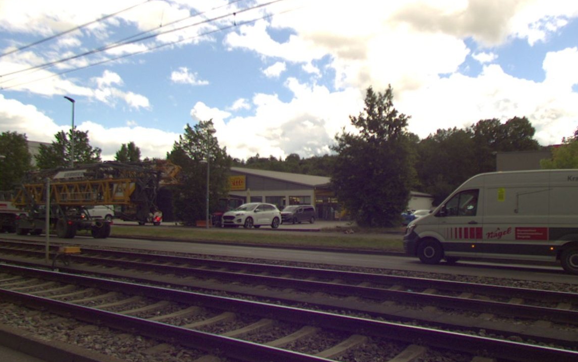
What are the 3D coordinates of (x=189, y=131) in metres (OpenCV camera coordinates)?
(-7.01, -3.43, 35.75)

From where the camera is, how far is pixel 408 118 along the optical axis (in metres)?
26.3

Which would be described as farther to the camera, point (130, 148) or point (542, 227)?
point (130, 148)

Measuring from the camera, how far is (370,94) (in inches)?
1050

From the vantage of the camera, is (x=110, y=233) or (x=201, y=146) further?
(x=201, y=146)

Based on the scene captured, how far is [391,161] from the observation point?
2524cm

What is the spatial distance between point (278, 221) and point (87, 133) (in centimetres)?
2248

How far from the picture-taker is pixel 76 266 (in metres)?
11.2

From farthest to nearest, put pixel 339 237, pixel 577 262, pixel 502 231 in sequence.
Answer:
pixel 339 237, pixel 502 231, pixel 577 262

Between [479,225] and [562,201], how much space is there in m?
2.05

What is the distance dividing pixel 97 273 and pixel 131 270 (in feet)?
4.25

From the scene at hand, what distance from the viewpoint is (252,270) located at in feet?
36.6

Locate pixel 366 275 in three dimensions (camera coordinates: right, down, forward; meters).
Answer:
(1.47, 1.73, 9.38)

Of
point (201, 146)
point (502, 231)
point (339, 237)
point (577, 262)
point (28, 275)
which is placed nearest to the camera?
point (28, 275)

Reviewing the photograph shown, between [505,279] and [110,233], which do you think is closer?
[505,279]

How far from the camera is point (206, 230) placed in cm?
3097

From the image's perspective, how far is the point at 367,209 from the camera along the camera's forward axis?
2621 cm

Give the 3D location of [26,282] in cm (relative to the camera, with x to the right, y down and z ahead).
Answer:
(-495, 186, 960)

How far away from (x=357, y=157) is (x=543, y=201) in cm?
1388

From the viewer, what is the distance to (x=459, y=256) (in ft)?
43.3

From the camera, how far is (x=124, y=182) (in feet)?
76.2

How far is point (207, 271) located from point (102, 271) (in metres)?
2.35

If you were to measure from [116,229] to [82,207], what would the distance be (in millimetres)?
2009
